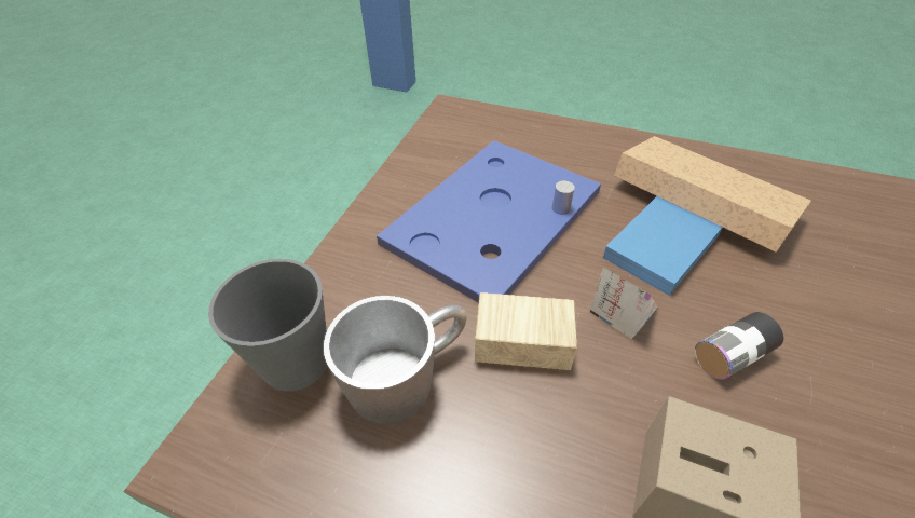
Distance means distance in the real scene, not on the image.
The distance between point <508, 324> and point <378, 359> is 0.11 m.
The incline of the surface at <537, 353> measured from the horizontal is 90°.
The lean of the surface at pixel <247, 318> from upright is 8°.
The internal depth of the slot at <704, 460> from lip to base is 0.01 m.
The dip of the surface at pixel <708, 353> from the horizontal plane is 90°.
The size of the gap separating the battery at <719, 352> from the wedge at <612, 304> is 0.04 m.
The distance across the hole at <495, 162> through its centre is 0.02 m.
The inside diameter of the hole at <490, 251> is 0.02 m.
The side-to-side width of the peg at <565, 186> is 0.02 m.
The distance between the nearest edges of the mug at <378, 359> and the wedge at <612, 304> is 0.12 m.
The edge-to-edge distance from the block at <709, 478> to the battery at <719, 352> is 0.06 m.
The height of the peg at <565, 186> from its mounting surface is 0.03 m.
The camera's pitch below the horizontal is 47°.
